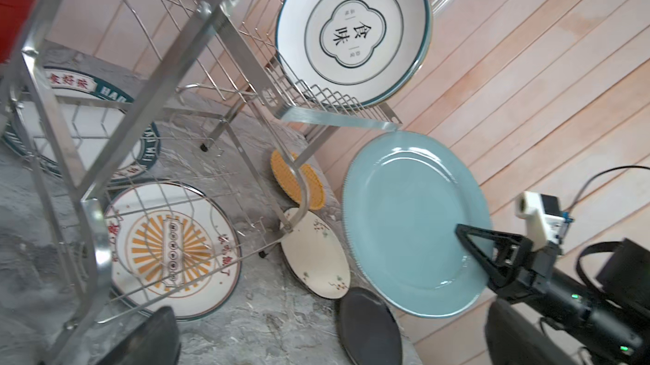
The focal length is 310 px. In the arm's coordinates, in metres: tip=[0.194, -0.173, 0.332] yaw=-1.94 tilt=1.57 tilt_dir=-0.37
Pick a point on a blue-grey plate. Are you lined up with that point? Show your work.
Blue-grey plate: pixel (412, 192)
Spot straight below the gripper: below the image
Gap right in the image ≈ 0.195 m
Gap up in the image ≈ 0.289 m
Image right, in the arm's axes = (cos(yaw), sin(yaw)) = (cos(-1.94), sin(-1.94)) = (-0.361, -0.933)
Image up, in the arm's axes = (-sin(yaw), cos(yaw)) = (0.933, -0.361)
Move = gap right × image right + gap up × image up = 0.195 × (-0.361, -0.933) + 0.289 × (0.933, -0.361) = (0.199, -0.286) m
New position = tip + move = (0.194, -0.173) + (0.199, -0.286) = (0.393, -0.459) m
Length of the move = √(0.199² + (-0.286)²) = 0.348 m
Lined up (within 0.02 m)? 0.348 ≥ 0.02, so no
